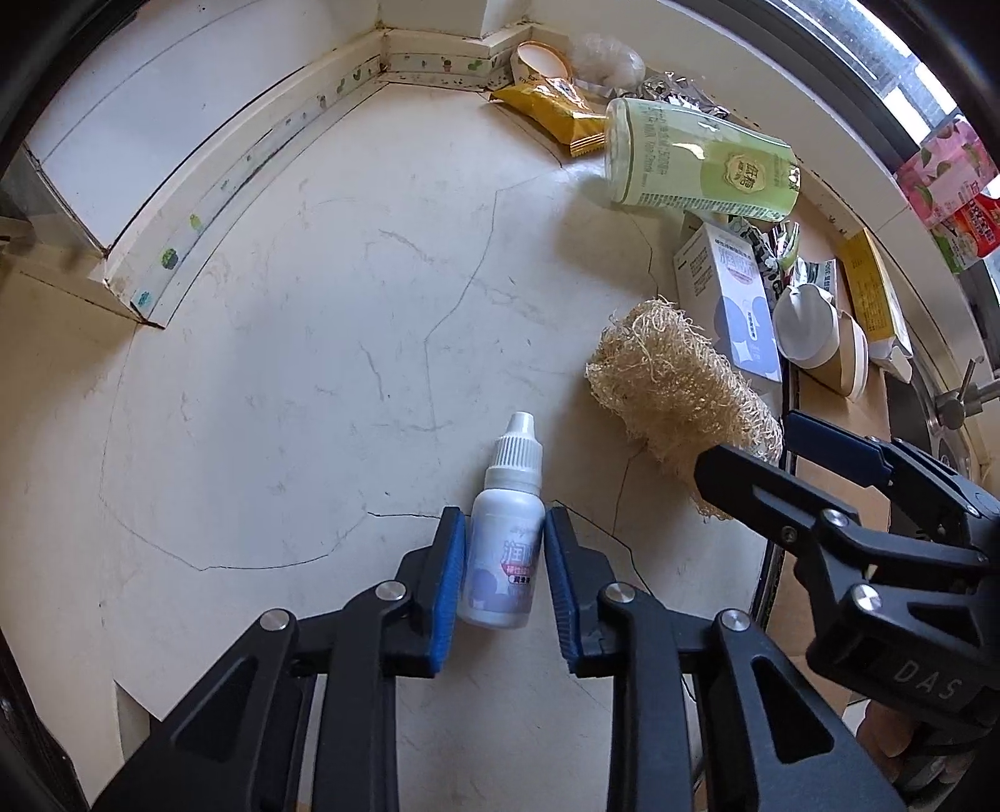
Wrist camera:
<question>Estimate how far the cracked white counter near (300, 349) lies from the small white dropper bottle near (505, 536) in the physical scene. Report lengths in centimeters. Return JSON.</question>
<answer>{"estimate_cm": 10.9}</answer>
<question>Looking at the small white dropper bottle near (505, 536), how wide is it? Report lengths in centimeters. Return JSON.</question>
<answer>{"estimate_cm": 2.3}</answer>
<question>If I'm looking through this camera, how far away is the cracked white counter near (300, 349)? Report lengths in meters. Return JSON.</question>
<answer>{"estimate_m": 0.141}</answer>
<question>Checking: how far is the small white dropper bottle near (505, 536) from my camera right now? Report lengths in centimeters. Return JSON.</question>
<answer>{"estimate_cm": 11.2}</answer>
